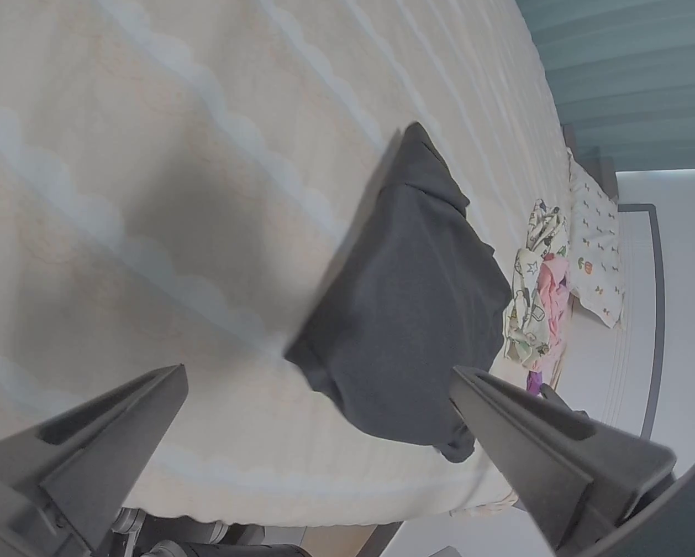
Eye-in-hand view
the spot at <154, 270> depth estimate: 10.7 centimeters.
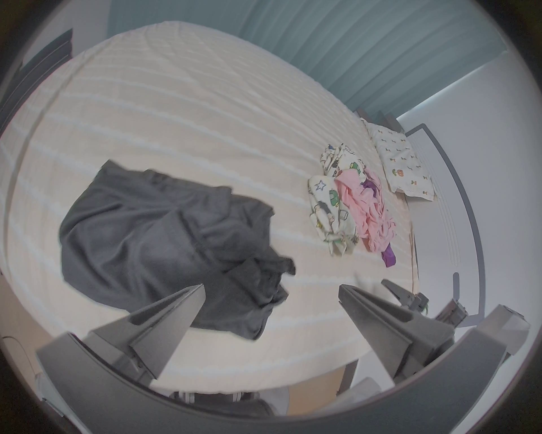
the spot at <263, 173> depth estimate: 27.9 centimeters.
